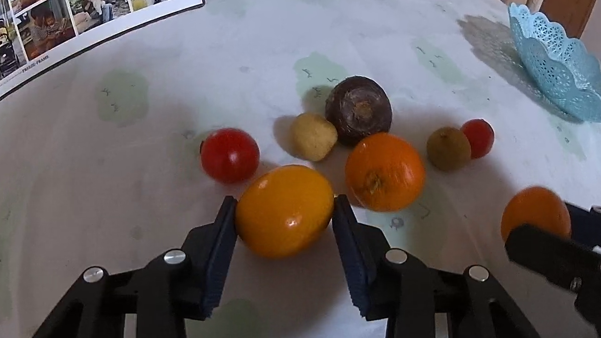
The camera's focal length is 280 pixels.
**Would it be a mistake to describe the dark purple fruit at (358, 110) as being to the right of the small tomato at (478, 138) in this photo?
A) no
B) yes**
B

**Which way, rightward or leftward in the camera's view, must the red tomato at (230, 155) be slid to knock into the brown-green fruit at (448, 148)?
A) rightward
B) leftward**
A

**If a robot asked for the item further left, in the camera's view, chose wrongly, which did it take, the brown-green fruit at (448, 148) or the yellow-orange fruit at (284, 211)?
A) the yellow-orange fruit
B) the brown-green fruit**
B

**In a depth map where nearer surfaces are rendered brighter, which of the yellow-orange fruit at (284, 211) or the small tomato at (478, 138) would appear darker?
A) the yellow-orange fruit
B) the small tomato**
B

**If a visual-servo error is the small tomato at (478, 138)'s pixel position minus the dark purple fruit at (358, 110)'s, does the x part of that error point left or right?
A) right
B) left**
A

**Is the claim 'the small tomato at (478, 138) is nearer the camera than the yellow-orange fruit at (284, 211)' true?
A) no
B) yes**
A

